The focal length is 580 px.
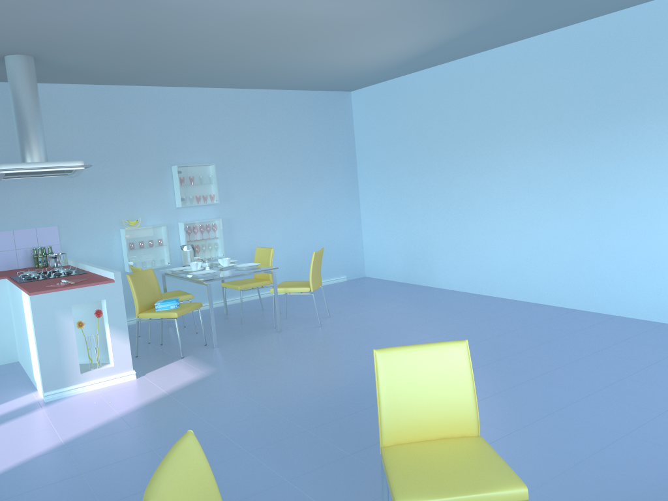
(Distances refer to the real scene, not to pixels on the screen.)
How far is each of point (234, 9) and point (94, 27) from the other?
0.99 metres

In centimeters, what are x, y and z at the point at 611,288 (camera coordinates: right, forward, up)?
(234, 488, -32)

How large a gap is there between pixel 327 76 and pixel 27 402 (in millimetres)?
4413

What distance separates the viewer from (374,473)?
8.48 ft

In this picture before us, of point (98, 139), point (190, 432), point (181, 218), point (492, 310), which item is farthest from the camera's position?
point (181, 218)

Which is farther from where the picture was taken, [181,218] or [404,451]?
[181,218]

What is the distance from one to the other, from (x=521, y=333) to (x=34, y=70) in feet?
14.4

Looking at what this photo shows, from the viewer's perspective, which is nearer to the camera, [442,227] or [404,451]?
[404,451]

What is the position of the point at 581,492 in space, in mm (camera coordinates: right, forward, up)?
(982, 2294, -961)

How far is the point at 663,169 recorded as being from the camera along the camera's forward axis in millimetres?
4433

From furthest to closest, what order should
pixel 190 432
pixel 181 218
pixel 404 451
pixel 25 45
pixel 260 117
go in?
pixel 260 117 > pixel 181 218 > pixel 25 45 > pixel 404 451 > pixel 190 432

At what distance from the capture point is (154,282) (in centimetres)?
506

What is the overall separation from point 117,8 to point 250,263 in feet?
8.59

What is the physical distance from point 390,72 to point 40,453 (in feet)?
16.8

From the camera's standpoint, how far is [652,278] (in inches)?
180

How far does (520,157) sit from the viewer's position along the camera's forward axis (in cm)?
550

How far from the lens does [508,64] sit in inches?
221

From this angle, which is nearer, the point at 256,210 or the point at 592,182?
the point at 592,182

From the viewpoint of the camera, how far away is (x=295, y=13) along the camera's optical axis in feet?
13.3

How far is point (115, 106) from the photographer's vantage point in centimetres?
599

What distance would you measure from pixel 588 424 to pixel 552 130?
311 centimetres

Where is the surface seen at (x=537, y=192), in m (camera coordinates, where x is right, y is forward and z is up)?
(1.90, 5.38, 0.54)

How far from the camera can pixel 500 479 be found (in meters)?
1.72
